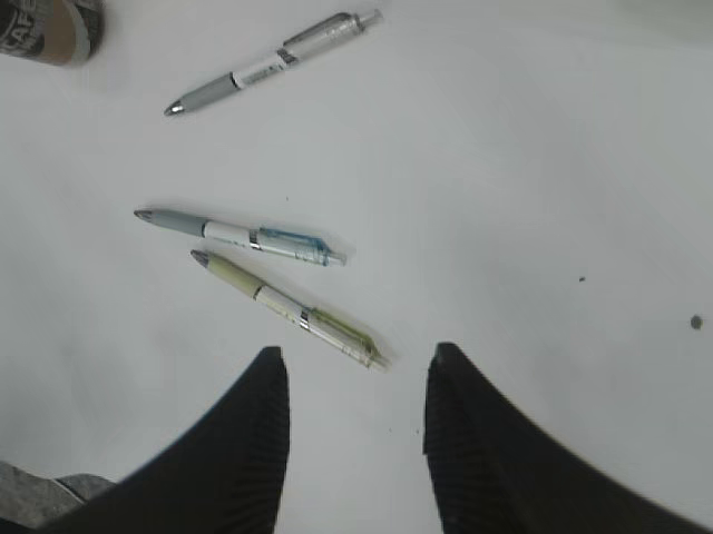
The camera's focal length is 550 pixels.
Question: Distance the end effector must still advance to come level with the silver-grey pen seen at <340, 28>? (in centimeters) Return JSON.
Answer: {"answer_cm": 23.9}

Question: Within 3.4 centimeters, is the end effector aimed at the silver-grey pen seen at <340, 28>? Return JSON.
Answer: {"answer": false}

